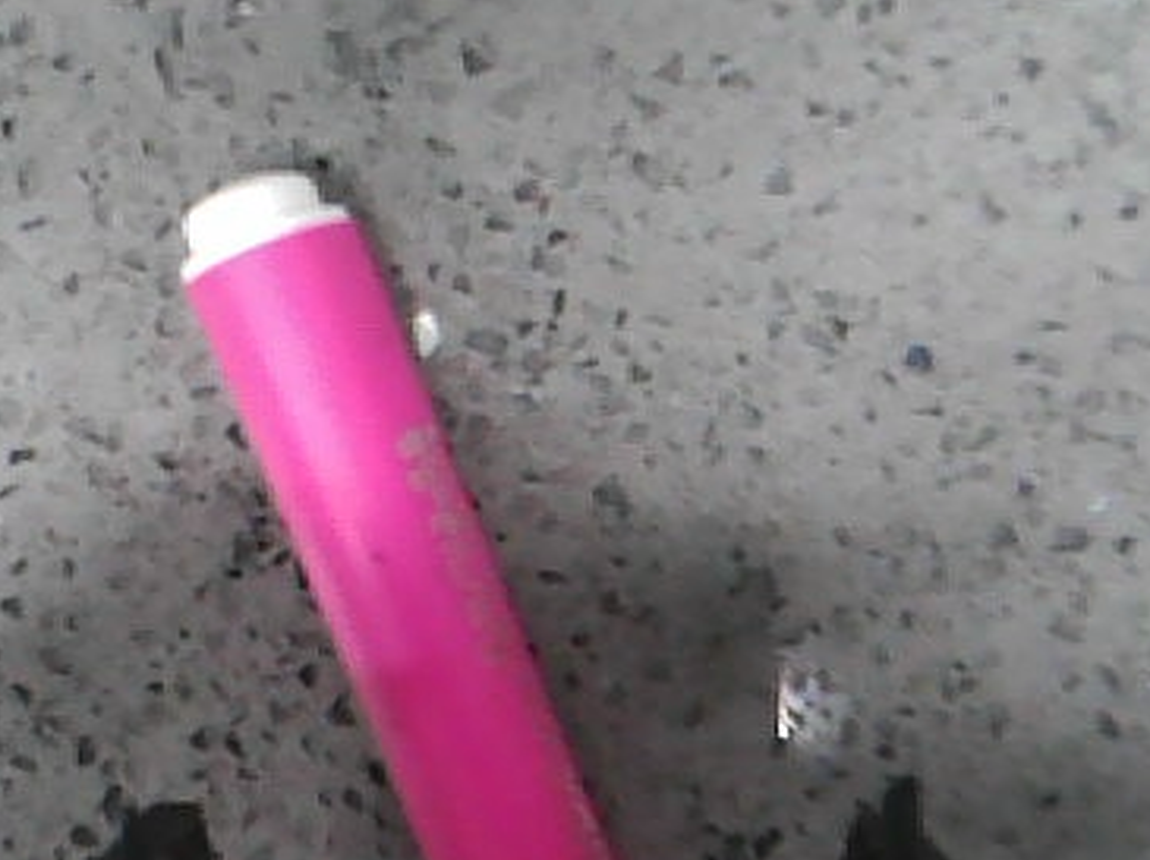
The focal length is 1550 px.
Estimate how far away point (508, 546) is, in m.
0.142
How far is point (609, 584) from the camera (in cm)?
14.2
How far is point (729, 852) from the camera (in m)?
0.144
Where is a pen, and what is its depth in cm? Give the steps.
Location: (285, 281)
Edges: (398, 785), (556, 720)
Size in pixels = √((556 − 398)² + (785 − 720)²) = 171 px
True size ≈ 1.4 cm
Depth = focal length × true size ÷ size in pixels = 1550 × 1.4 ÷ 171 = 12.7 cm
